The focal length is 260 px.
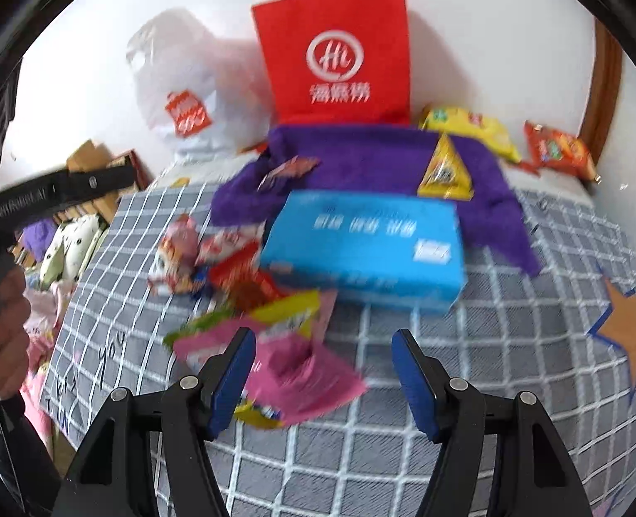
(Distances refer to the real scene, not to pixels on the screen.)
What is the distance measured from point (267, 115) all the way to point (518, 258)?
45.8 centimetres

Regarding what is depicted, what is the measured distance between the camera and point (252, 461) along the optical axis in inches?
5.77

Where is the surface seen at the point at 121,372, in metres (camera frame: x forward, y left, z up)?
(0.200, 0.220, -0.123)

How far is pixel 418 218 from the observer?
19.3 centimetres

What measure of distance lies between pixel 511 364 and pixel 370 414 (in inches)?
5.06

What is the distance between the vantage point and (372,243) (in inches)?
7.35

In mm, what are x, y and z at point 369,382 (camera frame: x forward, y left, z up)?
(177, -39, -94)

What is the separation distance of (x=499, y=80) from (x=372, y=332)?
535mm

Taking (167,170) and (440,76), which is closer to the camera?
(440,76)

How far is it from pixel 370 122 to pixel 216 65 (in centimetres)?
27.7

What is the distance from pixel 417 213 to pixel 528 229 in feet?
0.588

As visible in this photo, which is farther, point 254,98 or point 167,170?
point 167,170

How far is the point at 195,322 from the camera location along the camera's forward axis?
168 millimetres

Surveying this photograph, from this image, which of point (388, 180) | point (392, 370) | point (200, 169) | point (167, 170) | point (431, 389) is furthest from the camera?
point (167, 170)

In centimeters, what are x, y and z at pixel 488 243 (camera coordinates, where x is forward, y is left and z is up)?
(22.6, -17.8, 1.8)

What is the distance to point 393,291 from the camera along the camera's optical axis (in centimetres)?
18.4

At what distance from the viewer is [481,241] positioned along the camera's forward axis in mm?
227

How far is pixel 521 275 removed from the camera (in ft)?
0.674

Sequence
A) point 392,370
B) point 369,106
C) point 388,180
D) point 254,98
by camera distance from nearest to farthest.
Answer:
point 392,370, point 388,180, point 369,106, point 254,98

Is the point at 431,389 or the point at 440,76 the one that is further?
the point at 440,76

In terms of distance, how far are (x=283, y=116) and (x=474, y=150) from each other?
0.326 metres

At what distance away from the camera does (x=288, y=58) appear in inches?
12.32

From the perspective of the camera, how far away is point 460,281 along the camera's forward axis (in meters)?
0.160
